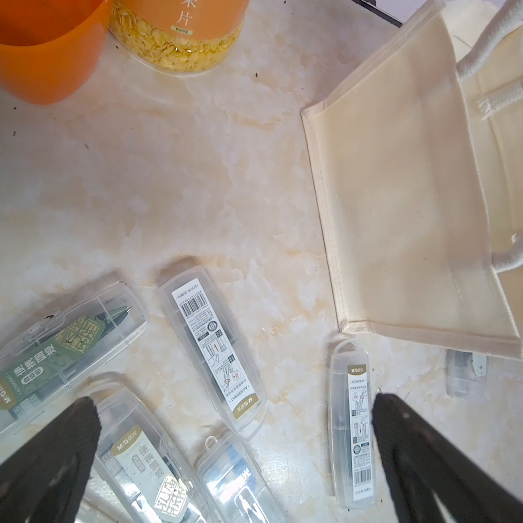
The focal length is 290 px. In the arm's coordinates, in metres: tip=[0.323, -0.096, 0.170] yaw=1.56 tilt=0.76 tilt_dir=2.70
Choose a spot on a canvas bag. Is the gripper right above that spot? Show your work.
Canvas bag: pixel (445, 213)
Going straight down, the gripper lands at: (160, 357)
Gap right in the picture: about 0.174 m
Gap up in the picture: about 0.096 m
Picture right, in the arm's axes = (cos(yaw), sin(yaw)) = (cos(1.56), sin(1.56)) = (0.011, 1.000)
Picture up, in the arm's axes = (-sin(yaw), cos(yaw)) = (-1.000, 0.011)
Move = gap right * picture right + gap up * picture up = 0.174 * (0.011, 1.000) + 0.096 * (-1.000, 0.011) = (-0.094, 0.175) m
Goal = tip + move = (0.323, -0.096) + (-0.094, 0.175) = (0.229, 0.079) m
Distance to move = sqrt((-0.094)^2 + 0.175^2) = 0.199 m
Lined up (within 0.02 m)? 0.199 >= 0.02, so no
